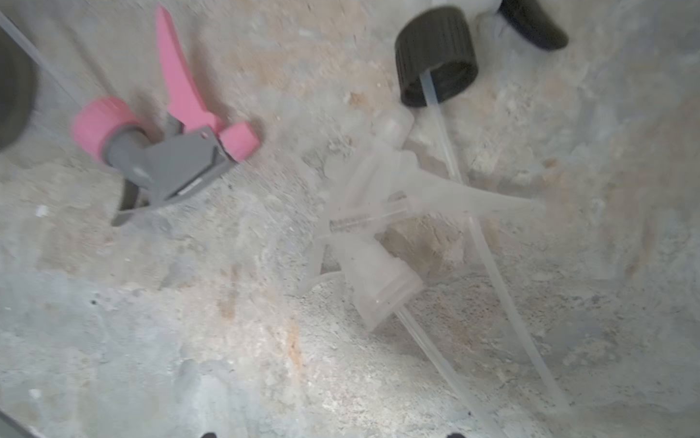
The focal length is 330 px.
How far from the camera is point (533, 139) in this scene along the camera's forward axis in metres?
0.16

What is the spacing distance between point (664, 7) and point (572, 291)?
0.381 feet

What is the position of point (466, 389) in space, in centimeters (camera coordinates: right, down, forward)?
(5.7, 7.8, 15.3)

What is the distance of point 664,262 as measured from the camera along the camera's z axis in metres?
0.15

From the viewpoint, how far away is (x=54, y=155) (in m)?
0.20

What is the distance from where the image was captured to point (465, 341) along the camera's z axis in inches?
6.11

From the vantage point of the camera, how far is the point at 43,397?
18.8 cm

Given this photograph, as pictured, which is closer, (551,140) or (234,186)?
(551,140)

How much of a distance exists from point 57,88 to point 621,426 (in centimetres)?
34.6

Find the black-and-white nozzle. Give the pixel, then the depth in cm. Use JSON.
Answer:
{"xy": [438, 56], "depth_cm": 13.8}

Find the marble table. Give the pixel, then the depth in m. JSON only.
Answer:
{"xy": [132, 357], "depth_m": 0.180}

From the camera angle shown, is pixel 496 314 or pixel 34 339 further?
pixel 34 339

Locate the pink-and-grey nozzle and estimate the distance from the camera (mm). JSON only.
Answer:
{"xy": [172, 150], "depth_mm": 166}

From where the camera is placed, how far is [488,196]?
0.523ft

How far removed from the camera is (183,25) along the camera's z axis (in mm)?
189

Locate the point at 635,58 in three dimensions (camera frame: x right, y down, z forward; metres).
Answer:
(0.121, -0.062, 0.156)

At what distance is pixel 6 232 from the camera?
0.653 ft

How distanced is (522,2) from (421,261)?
0.11 meters

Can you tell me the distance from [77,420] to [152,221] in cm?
13.2

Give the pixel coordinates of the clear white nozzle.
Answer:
[373, 236]
